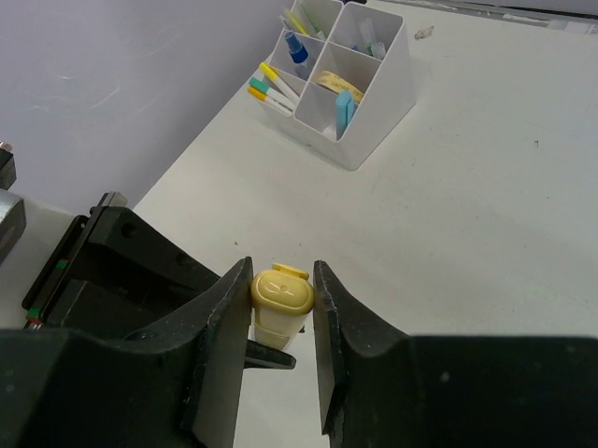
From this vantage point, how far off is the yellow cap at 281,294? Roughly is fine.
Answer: 0.13 metres.
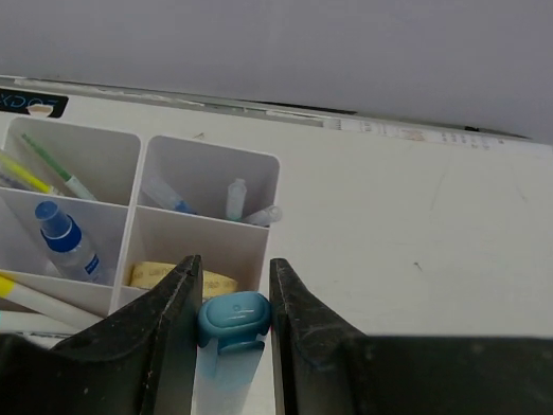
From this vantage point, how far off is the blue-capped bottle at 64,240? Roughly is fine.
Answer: 0.27 metres.
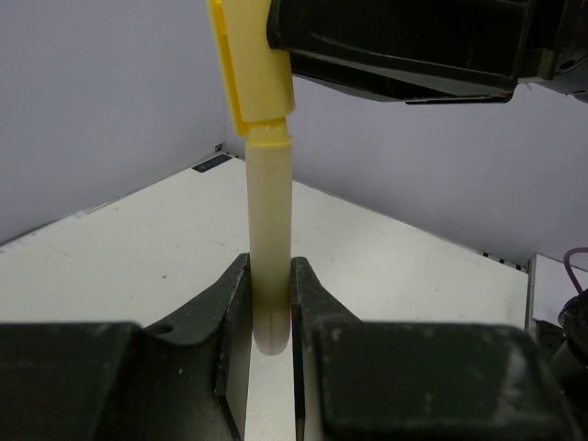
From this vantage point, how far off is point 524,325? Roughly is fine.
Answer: 0.53 metres.
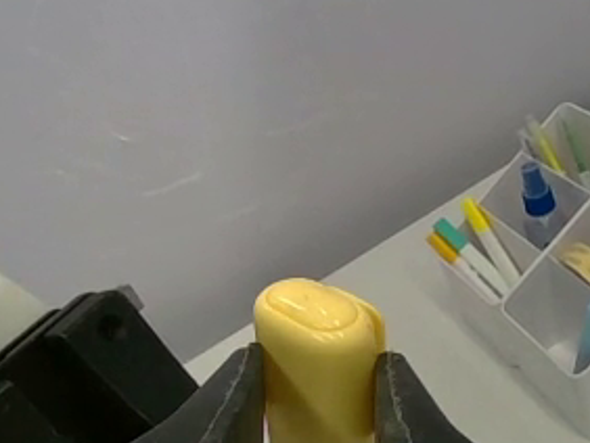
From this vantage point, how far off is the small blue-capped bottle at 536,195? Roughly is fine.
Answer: 0.60 metres.
